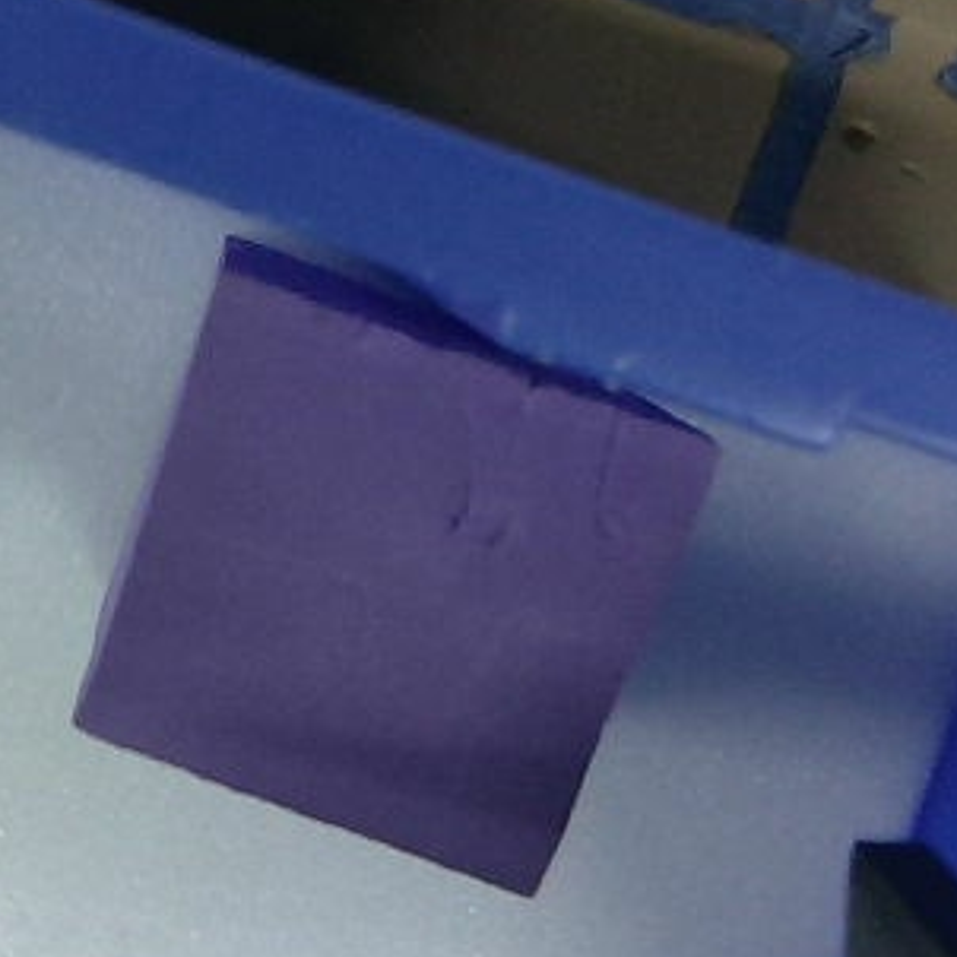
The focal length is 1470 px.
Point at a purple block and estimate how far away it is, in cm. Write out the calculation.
Pixel: (404, 556)
Opposite edges: (156, 483), (631, 661)
Apparent size = √((631 - 156)² + (661 - 483)²) = 507 px
Actual size ≈ 5.8 cm
Distance from the camera = focal length × actual size / apparent size = 1470 × 5.8 / 507 = 16.8 cm
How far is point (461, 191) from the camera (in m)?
0.115
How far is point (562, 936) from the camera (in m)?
0.235
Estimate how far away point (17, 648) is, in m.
0.226
